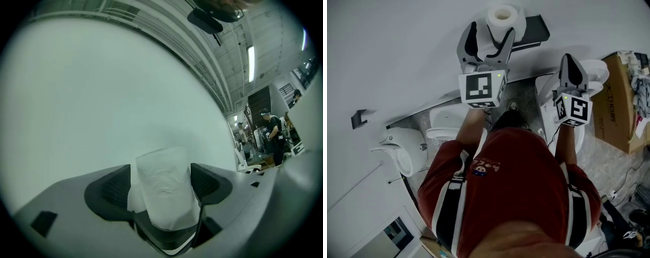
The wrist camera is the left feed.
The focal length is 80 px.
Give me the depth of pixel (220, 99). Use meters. 2.148 m.
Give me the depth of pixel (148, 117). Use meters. 0.197 m.
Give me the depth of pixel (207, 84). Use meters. 1.487 m.
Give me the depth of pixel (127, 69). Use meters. 0.207 m.
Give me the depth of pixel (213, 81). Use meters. 1.532 m.
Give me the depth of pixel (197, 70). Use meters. 1.185 m.
